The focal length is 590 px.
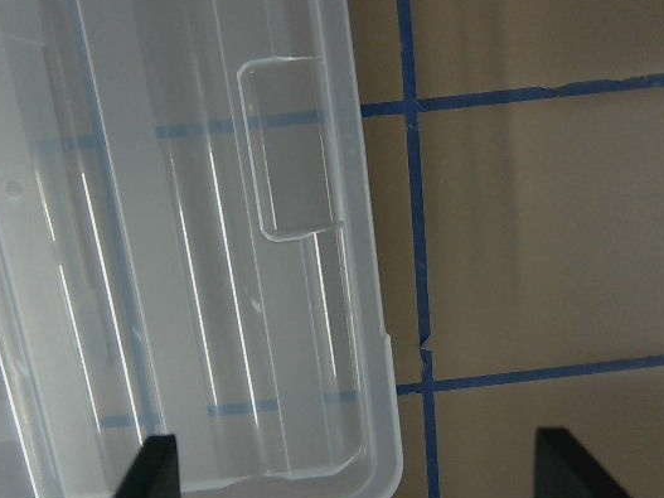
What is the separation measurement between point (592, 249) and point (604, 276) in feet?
0.09

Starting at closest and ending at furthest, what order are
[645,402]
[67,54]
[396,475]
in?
1. [396,475]
2. [67,54]
3. [645,402]

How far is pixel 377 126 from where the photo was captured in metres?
0.46

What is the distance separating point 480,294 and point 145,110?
1.021ft

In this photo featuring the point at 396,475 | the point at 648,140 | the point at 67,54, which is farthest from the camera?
the point at 648,140

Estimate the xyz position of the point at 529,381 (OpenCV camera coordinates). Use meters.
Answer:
(0.173, 0.116, 0.525)

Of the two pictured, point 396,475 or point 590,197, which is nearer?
point 396,475

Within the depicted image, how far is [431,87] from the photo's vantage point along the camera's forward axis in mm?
457

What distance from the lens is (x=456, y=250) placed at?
0.49 metres

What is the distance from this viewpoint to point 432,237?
48.6cm

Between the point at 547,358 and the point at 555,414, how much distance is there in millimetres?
55

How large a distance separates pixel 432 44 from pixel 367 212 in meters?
0.22

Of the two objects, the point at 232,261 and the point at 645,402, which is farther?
the point at 645,402

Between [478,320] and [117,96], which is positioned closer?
[117,96]

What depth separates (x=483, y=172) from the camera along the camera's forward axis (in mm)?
476

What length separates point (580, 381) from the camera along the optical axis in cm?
52.8

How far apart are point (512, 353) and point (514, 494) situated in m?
0.14

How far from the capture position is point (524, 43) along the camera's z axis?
1.488 ft

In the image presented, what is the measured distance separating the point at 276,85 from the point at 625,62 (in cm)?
27.3

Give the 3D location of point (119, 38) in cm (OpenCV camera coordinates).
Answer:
(-16.0, -15.9, 43.2)

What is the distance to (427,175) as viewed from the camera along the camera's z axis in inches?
18.65

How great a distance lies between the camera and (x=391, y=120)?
461 mm

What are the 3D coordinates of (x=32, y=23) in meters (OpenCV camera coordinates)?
(-0.222, -0.167, 0.421)
